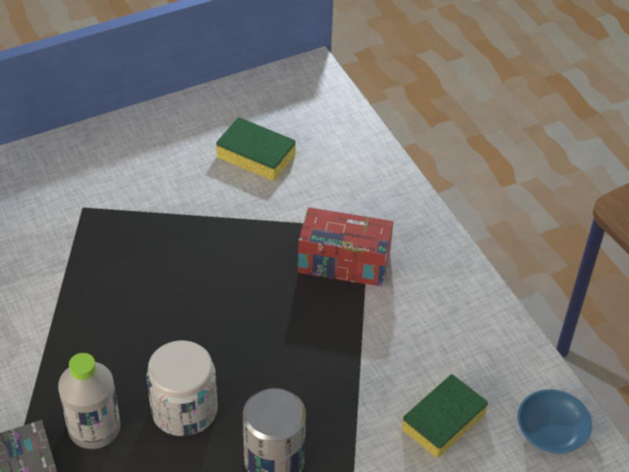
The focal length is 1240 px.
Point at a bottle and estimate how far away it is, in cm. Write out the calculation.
Pixel: (89, 402)
Endpoints: (62, 406), (115, 395)
Size in the image = √((115 − 62)² + (406 − 395)²) = 54 px
Actual size ≈ 6.4 cm
Distance from the camera = focal length × actual size / size in the image = 1240 × 6.4 / 54 = 147.0 cm
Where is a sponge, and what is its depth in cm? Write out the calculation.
Pixel: (255, 149)
Endpoints: (223, 134), (289, 162)
Size in the image = √((289 − 223)² + (162 − 134)²) = 72 px
Actual size ≈ 10.9 cm
Distance from the camera = focal length × actual size / size in the image = 1240 × 10.9 / 72 = 187.7 cm
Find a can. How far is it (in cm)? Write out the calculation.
Pixel: (274, 432)
Endpoints: (243, 429), (304, 429)
Size in the image = 304 − 243 = 61 px
Actual size ≈ 7.2 cm
Distance from the camera = focal length × actual size / size in the image = 1240 × 7.2 / 61 = 146.4 cm
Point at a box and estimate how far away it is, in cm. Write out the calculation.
Pixel: (344, 246)
Endpoints: (299, 239), (389, 254)
Size in the image = √((389 − 299)² + (254 − 239)²) = 91 px
Actual size ≈ 12.5 cm
Distance from the camera = focal length × actual size / size in the image = 1240 × 12.5 / 91 = 170.3 cm
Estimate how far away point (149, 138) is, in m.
1.914
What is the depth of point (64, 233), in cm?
178.3
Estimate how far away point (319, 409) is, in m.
1.596
